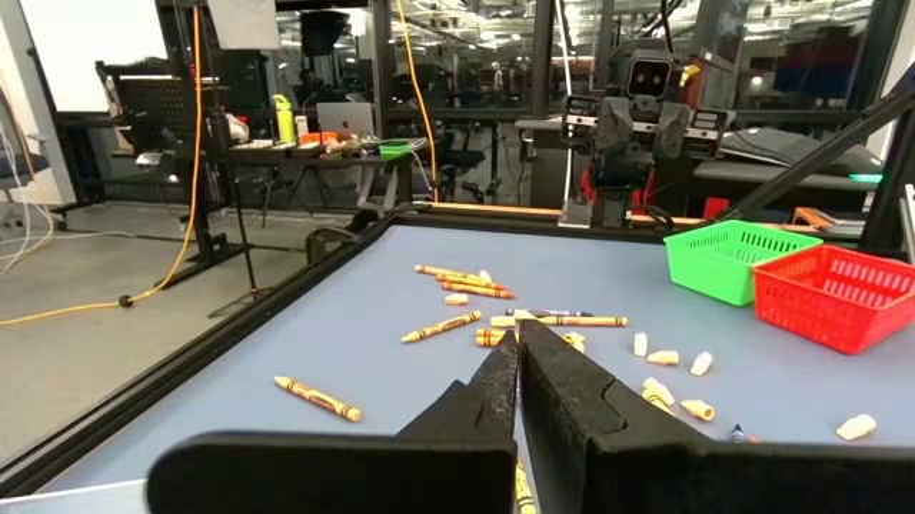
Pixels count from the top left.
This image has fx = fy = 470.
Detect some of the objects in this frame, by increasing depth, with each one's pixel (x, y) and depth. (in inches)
1. beige crayon piece: [859, 426]; 12.9 in
2. beige crayon piece: [698, 409]; 13.6 in
3. yellow crayon: [348, 411]; 13.7 in
4. beige crayon piece: [701, 364]; 15.8 in
5. red plastic basket: [847, 301]; 16.0 in
6. beige crayon piece: [662, 357]; 16.3 in
7. beige crayon piece: [641, 339]; 17.2 in
8. green plastic basket: [718, 260]; 20.1 in
9. beige crayon piece: [458, 299]; 20.8 in
10. yellow bottle: [283, 109]; 95.0 in
11. silver laptop: [345, 119]; 96.6 in

